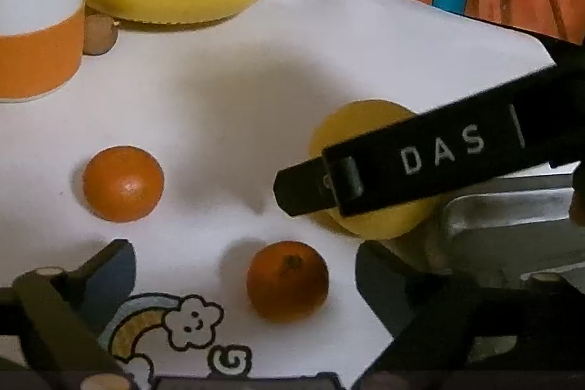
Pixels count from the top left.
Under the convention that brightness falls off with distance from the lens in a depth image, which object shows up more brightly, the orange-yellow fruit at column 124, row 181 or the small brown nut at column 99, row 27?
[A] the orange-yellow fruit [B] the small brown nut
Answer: A
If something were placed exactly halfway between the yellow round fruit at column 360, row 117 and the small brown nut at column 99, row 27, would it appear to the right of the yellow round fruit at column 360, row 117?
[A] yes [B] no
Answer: B
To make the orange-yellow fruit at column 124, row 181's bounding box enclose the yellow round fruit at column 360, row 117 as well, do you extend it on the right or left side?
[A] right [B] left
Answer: A
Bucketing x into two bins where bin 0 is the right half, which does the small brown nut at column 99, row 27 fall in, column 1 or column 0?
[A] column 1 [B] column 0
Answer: A
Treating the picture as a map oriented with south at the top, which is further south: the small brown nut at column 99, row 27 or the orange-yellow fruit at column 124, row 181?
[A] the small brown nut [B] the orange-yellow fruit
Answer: A
